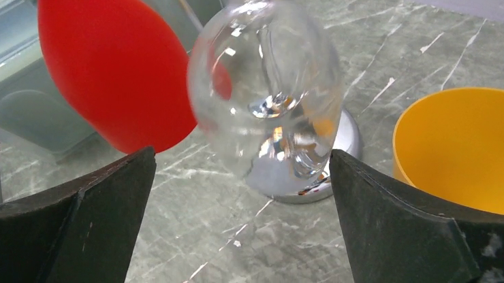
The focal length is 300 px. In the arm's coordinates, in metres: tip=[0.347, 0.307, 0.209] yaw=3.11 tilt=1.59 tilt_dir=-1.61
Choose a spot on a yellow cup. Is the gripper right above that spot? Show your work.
Yellow cup: pixel (464, 132)
Going straight down, the gripper lands at: (306, 262)
Error right in the picture ≈ 0.127 m
Error up in the picture ≈ 0.031 m
Picture right, in the arm's axes = (cos(yaw), sin(yaw)) = (cos(3.11), sin(3.11)) = (-1.000, 0.032)
Picture up, in the arm's axes = (-sin(yaw), cos(yaw)) = (-0.032, -1.000)
Move = error right * picture right + error up * picture up = 0.127 * (-1.000, 0.032) + 0.031 * (-0.032, -1.000) = (-0.128, -0.027) m
Target = tip + move = (0.347, 0.307) + (-0.128, -0.027) = (0.219, 0.280) m
Length of the move = sqrt((-0.128)^2 + (-0.027)^2) = 0.131 m
Lined up (within 0.02 m)? 0.131 >= 0.02, so no
